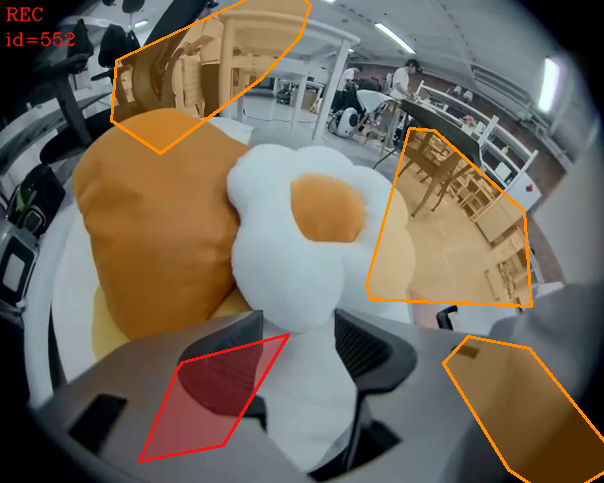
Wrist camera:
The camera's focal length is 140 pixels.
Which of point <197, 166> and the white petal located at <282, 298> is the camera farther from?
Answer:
Point <197, 166> is further.
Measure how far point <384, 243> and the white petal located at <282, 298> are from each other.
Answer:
15.1cm
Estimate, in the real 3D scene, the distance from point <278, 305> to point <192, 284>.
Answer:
They're about 9.8cm apart.
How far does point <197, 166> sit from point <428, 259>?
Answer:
Roughly 109.2cm.
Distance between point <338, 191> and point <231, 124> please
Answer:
They're about 45.3cm apart.
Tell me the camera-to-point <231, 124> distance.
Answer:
Approximately 36.5cm.
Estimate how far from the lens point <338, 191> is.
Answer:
The depth is 20.6cm.
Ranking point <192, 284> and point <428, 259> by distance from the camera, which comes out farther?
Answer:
Farther: point <428, 259>
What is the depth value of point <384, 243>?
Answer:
Point <384, 243> sits about 18.2cm away.
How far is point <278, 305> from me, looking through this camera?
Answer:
I'd estimate 13.8cm.
